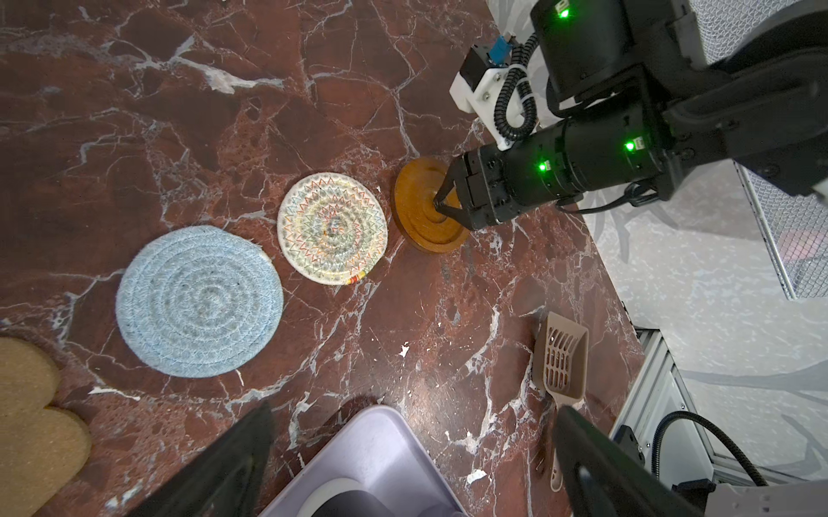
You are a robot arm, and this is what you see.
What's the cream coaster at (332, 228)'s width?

~104 millimetres

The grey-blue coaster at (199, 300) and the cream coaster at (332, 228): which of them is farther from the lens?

the cream coaster

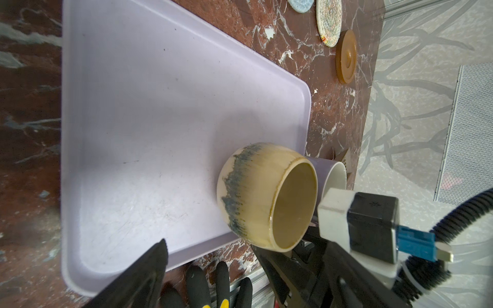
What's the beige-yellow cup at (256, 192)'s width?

~111 millimetres

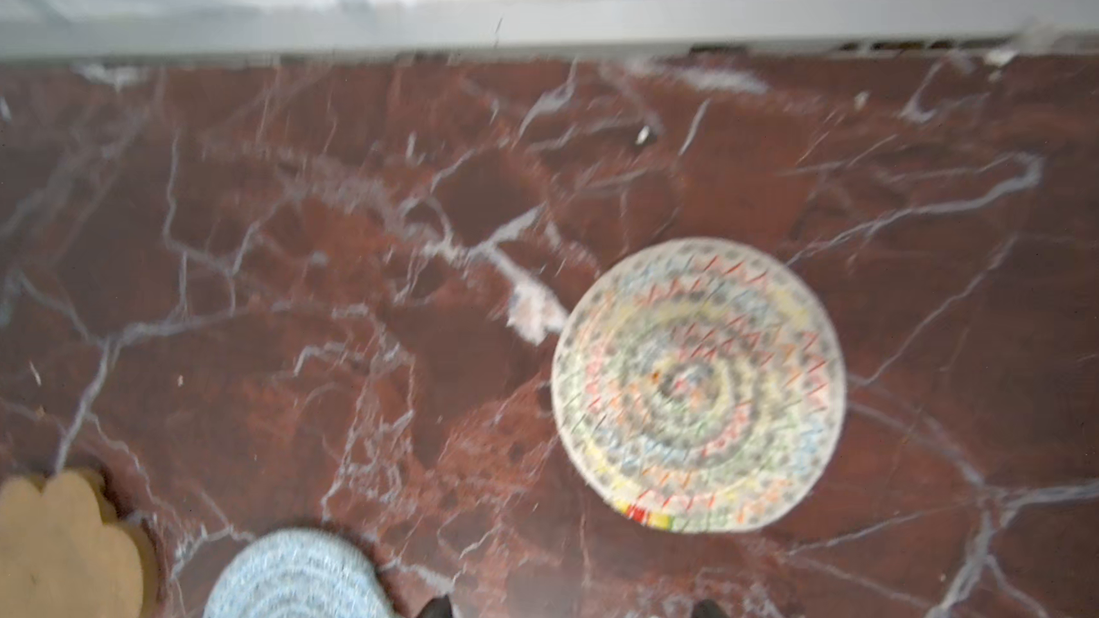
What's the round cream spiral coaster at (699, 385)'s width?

~108 millimetres

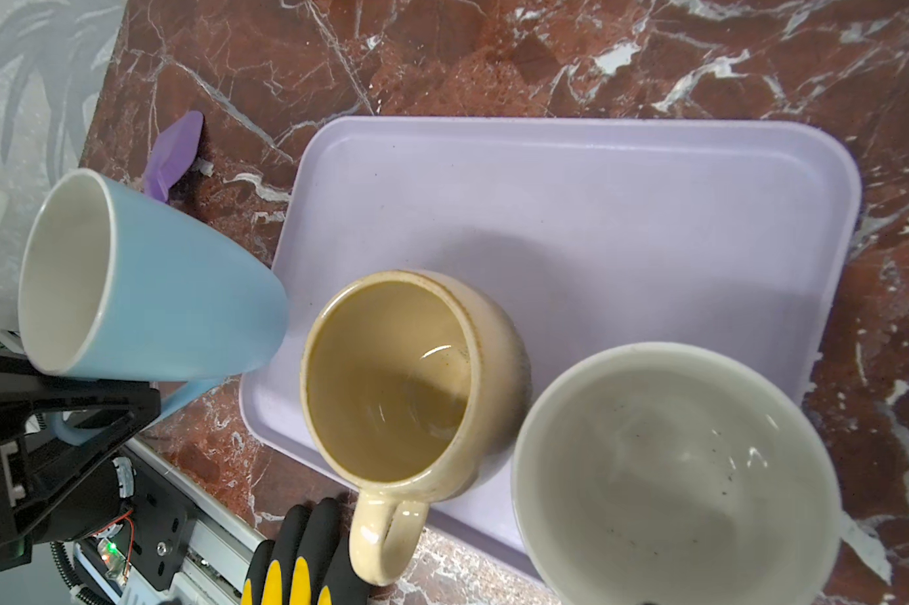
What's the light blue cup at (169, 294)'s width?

~76 millimetres

